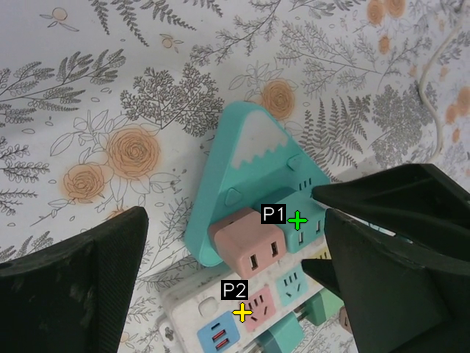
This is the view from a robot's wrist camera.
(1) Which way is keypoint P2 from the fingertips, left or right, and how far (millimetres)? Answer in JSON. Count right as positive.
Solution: {"right_mm": 8}
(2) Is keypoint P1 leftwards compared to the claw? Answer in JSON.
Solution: {"answer": false}
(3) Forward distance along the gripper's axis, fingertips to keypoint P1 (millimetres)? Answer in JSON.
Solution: {"answer_mm": 30}
